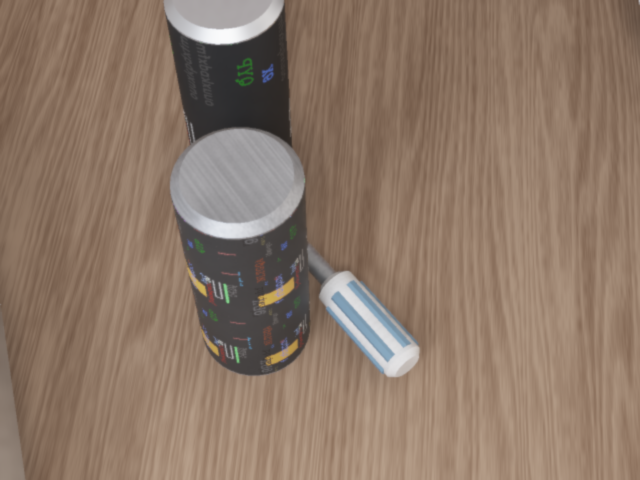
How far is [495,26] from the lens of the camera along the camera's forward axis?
0.643 m

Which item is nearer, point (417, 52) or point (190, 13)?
point (190, 13)

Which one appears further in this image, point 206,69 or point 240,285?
point 206,69

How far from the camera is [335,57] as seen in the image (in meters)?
0.632

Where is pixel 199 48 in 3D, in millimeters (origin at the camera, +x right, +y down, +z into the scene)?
(-52, -83, 472)

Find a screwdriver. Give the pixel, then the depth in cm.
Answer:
[364,318], 52.0 cm

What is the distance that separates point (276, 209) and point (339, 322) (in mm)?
126

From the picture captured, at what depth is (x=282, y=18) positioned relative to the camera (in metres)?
0.482

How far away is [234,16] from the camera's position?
46.9cm

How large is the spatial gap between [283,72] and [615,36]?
0.233 metres

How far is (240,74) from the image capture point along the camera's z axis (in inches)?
19.10

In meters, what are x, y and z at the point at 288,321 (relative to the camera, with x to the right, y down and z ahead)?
(-0.014, 0.036, 0.489)

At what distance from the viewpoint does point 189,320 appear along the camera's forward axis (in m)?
0.543

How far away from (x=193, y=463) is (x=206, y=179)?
5.92 inches

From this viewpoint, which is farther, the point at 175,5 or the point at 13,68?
the point at 13,68

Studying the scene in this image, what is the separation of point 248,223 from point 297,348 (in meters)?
0.121

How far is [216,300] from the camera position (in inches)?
18.25

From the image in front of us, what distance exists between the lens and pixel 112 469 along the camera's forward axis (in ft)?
1.652
